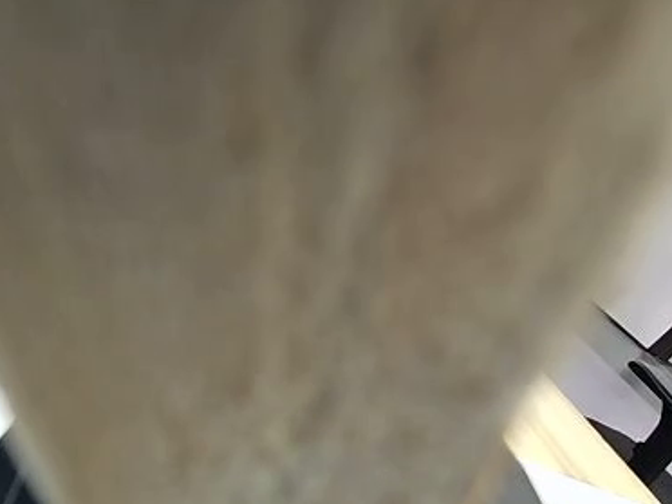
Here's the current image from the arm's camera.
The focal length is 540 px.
Prompt: For this image, determine the depth of the wooden leg at <275, 250>. Measure in cm. Answer in JSON.
Response: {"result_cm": 4.5}

Prompt: How far away from the viewer does the spot at pixel <114, 179> sit in cm? Answer in JSON.
Response: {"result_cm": 4.1}

Prompt: Give me the range from the camera to the spot at pixel <340, 123>. Measure in cm. Answer in JSON.
Response: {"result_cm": 4.3}

Prompt: Estimate, in the real 3D scene, the distance from the wooden leg at <275, 250> to the spot at pixel <410, 73>. Measure in cm. Answer in JSON.
Response: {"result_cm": 1.7}

Prompt: Guess how far the spot at pixel <385, 382> is from the lens. Measure in cm. Answer in JSON.
Response: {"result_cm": 4.9}

Prompt: The spot at pixel <136, 233>: less than 8 cm from camera? Answer in JSON.
Response: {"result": true}

